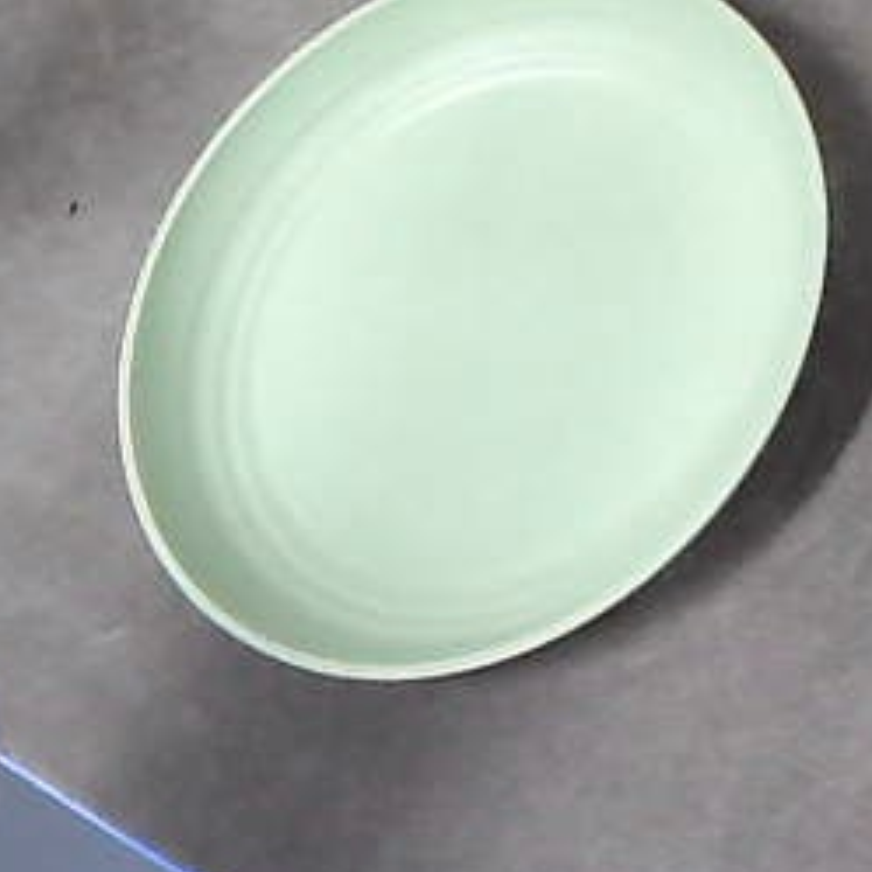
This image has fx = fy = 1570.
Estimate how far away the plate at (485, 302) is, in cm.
38.4
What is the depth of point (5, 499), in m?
0.47
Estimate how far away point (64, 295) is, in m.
0.49
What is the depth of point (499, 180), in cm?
42.3
